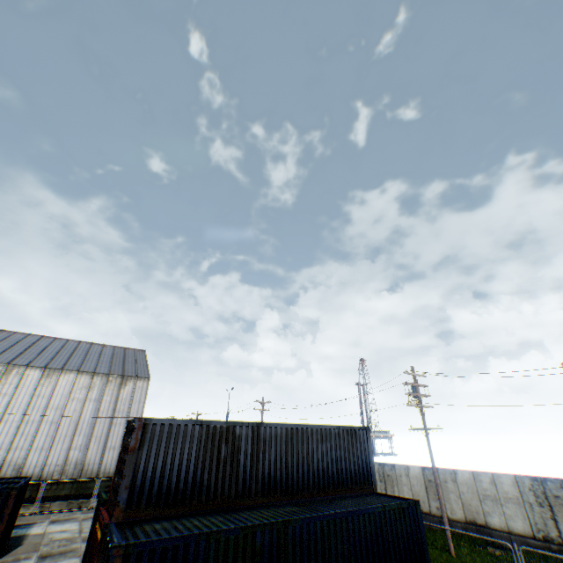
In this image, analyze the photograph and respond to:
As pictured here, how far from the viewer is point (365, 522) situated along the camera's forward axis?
427 inches

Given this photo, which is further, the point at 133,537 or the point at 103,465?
the point at 103,465

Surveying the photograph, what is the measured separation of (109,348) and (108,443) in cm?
1621

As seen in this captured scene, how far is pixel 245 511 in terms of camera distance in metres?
10.7

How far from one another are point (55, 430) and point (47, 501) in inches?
218

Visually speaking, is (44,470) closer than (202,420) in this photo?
No

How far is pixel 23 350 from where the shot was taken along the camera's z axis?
104 feet

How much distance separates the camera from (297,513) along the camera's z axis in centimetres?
1061

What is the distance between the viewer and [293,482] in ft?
41.0

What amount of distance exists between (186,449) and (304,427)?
5721 mm

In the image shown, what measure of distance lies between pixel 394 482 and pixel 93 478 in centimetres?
2646

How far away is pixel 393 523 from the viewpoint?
1148 cm

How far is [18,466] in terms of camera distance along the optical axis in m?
23.8

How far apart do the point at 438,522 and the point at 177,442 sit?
20003 mm

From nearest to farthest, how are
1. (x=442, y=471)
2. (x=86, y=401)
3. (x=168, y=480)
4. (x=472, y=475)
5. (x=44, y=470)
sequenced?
1. (x=168, y=480)
2. (x=472, y=475)
3. (x=442, y=471)
4. (x=44, y=470)
5. (x=86, y=401)

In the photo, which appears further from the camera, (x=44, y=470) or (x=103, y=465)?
(x=103, y=465)

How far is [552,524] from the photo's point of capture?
14969mm

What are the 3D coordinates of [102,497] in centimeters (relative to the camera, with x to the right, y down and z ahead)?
(-809, 976, 1273)

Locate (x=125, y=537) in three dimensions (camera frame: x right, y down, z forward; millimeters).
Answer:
(-4359, 7159, 7859)

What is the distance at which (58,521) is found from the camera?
2008 centimetres

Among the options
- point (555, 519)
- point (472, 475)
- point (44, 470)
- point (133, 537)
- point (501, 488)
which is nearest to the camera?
point (133, 537)

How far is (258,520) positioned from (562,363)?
3590 centimetres

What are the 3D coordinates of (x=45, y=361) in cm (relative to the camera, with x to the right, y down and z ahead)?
(-2550, 859, 3039)
